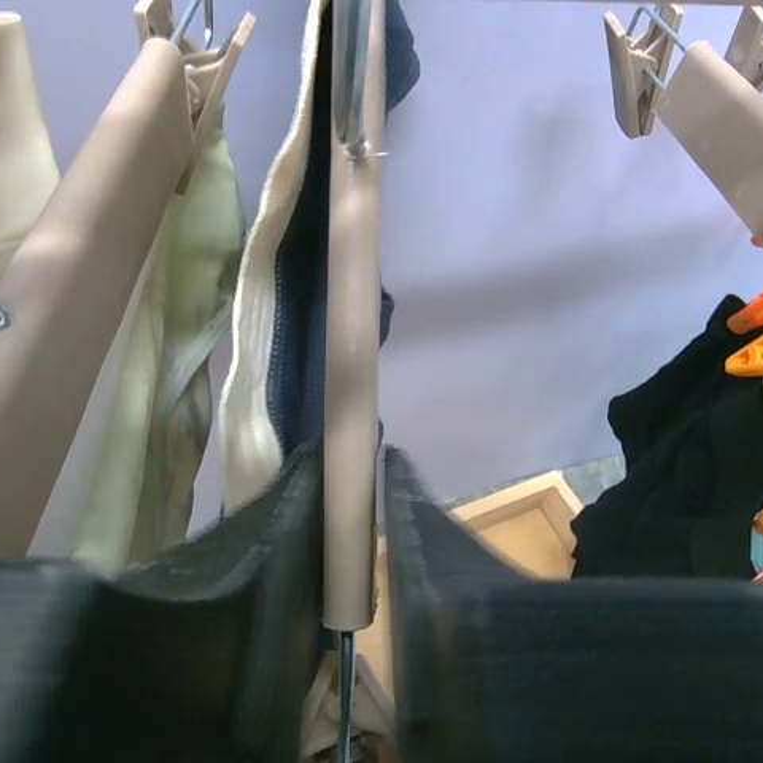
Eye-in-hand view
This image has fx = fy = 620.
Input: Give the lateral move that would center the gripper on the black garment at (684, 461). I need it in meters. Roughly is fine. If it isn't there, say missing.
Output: Close to 0.21 meters right.
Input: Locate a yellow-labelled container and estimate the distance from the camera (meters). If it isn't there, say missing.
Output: missing
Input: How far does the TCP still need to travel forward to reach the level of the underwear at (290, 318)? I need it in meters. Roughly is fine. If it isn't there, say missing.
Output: That'd be 0.02 meters.
